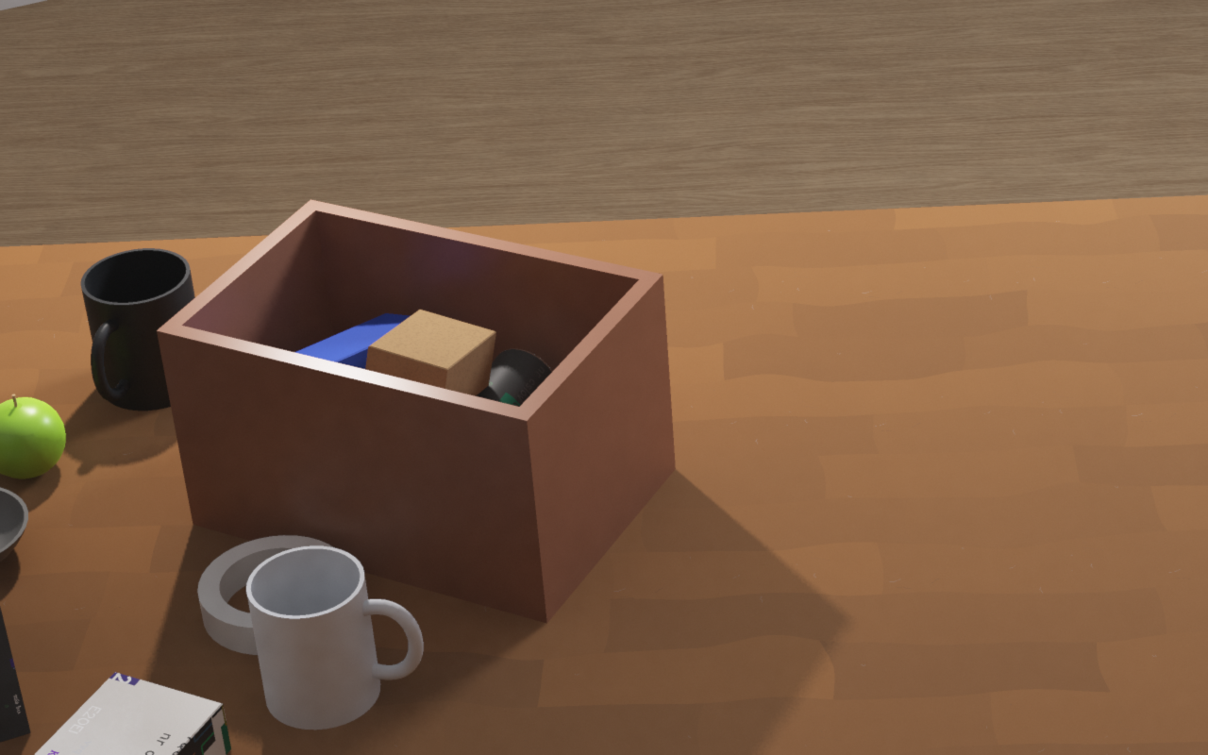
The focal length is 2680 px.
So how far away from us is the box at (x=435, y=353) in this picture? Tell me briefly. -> The box at (x=435, y=353) is at a depth of 1.86 m.
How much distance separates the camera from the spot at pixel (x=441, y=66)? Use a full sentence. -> The distance between the lens and the spot at pixel (x=441, y=66) is 4.68 m.
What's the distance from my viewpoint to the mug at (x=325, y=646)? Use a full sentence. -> The distance between the lens and the mug at (x=325, y=646) is 1.74 m.
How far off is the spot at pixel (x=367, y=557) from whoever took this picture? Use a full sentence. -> As far as I can tell, the spot at pixel (x=367, y=557) is 1.91 m from the camera.
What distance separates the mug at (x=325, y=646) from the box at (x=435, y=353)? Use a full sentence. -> The real-world distance between the mug at (x=325, y=646) and the box at (x=435, y=353) is approximately 0.24 m.
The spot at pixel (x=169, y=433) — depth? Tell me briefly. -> The depth of the spot at pixel (x=169, y=433) is 2.09 m.
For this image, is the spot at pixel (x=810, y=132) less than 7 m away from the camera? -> Yes
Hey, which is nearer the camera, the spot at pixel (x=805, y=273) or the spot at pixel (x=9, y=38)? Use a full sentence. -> The spot at pixel (x=805, y=273) and the spot at pixel (x=9, y=38) differ in depth, and the closer of them is the spot at pixel (x=805, y=273).
